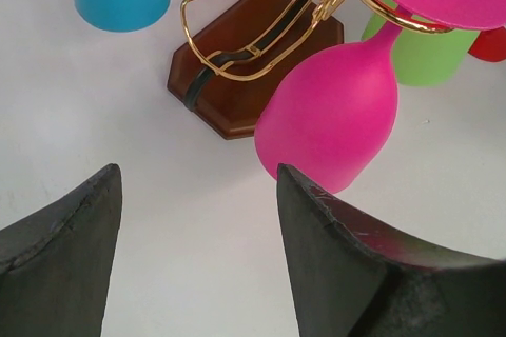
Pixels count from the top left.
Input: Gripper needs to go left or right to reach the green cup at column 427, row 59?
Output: To reach the green cup at column 427, row 59, the hand has to go right.
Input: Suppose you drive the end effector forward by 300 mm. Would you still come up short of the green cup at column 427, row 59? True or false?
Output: False.
